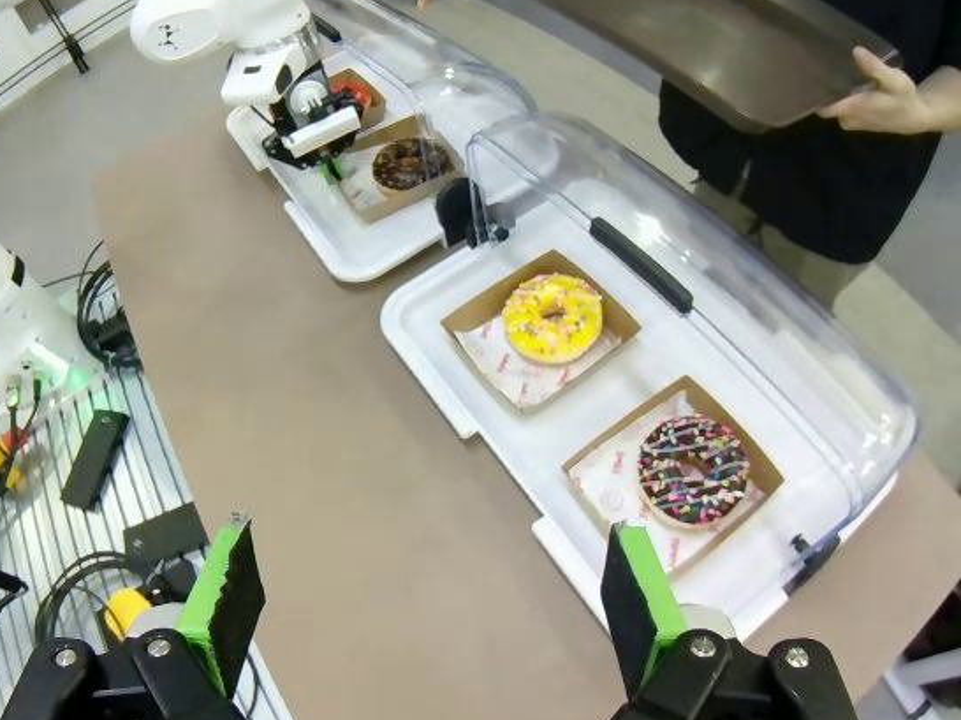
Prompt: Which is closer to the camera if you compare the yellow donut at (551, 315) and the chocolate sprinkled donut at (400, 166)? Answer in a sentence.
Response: The nearer one is the yellow donut.

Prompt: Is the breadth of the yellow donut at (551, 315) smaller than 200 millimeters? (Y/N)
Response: Y

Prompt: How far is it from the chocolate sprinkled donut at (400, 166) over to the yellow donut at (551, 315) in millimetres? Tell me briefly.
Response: Somewhere around 294 millimeters.

